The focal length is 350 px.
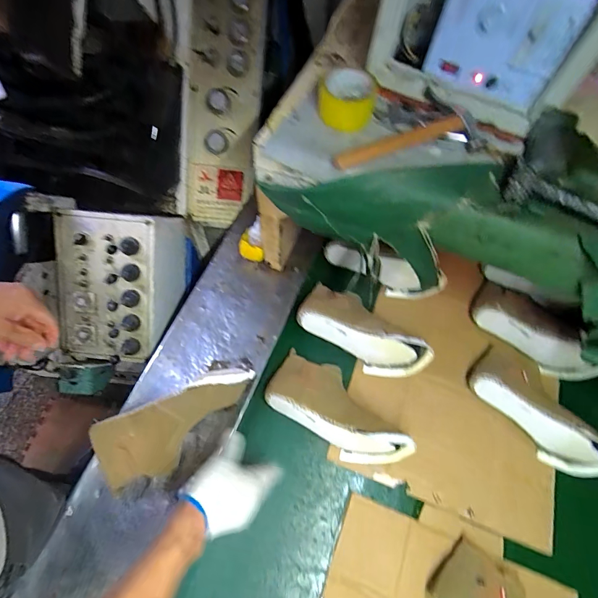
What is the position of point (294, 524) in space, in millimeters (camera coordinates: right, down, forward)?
(-9, 421, 660)

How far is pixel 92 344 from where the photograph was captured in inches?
32.75

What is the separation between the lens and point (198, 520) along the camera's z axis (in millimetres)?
456

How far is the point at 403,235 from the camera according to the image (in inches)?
22.11

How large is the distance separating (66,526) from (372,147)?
0.797 metres

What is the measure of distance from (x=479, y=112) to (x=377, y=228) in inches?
9.39

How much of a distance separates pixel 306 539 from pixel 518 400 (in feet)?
1.596

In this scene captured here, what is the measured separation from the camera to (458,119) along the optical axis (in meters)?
0.540

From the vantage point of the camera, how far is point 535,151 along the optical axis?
21.33 inches

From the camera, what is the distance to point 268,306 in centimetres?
80.5

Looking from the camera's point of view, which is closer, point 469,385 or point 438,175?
point 438,175

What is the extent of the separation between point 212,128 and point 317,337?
625 millimetres

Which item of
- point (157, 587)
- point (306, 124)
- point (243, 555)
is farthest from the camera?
point (243, 555)

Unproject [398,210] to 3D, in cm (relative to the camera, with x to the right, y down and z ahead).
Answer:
(14.9, -13.3, 53.3)

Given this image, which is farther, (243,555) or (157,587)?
(243,555)

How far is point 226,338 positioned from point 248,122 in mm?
598

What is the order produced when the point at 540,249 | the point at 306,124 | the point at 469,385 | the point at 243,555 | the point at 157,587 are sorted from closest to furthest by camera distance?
the point at 157,587 < the point at 540,249 < the point at 306,124 < the point at 243,555 < the point at 469,385

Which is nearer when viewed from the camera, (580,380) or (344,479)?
(344,479)

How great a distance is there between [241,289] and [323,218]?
0.307 meters

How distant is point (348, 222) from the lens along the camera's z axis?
1.920ft

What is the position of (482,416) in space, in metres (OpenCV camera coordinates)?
(0.389, 0.249, 0.749)

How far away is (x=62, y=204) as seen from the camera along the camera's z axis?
794 mm

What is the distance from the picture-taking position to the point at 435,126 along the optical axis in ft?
1.796
